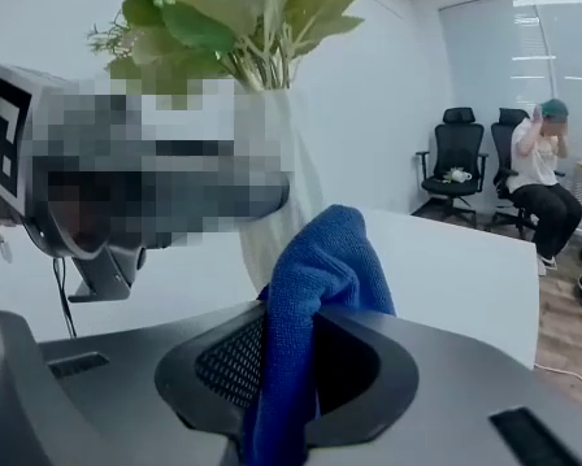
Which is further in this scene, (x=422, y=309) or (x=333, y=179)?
(x=333, y=179)

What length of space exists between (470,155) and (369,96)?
125.7cm

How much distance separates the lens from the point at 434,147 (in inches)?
68.14

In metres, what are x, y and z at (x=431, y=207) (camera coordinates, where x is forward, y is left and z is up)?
(1.896, -1.574, 0.249)

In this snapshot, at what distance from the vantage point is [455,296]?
0.196 m

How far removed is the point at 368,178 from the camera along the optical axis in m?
1.280

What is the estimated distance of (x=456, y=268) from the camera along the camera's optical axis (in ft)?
0.751

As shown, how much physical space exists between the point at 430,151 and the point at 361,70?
4.352 ft

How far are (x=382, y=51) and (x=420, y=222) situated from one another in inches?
61.69

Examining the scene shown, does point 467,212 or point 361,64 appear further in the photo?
point 467,212

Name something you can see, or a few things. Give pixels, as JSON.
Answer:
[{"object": "folded blue terry cloth", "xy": [321, 273]}]

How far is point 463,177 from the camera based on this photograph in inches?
55.76

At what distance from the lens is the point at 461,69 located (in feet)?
3.787

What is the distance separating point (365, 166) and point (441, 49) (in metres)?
1.756

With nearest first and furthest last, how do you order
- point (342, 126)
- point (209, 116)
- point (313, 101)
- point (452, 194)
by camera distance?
point (209, 116), point (313, 101), point (342, 126), point (452, 194)

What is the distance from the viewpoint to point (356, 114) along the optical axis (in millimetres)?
1056

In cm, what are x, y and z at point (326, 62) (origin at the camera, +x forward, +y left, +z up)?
(83.6, -19.6, 93.5)

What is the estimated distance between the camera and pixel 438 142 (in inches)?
62.73
